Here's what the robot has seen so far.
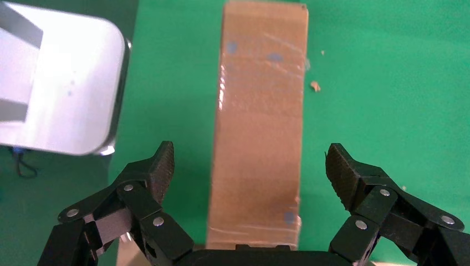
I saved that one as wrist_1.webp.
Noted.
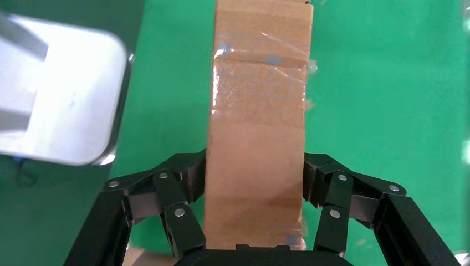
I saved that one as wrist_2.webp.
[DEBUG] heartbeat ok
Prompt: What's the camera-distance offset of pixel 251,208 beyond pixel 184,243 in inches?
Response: Estimated 2.0 inches.

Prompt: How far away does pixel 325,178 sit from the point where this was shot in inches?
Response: About 4.7 inches.

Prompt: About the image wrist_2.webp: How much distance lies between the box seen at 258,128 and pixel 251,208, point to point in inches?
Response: About 1.7 inches.

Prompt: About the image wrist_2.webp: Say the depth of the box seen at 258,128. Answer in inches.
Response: Roughly 5.0 inches.

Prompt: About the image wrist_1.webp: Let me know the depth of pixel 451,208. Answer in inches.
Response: It's 15.5 inches away.

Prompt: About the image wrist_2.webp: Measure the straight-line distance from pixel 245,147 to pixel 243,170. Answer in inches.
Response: My estimate is 0.5 inches.

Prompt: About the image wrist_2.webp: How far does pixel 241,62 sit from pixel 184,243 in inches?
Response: It comes to 3.6 inches.

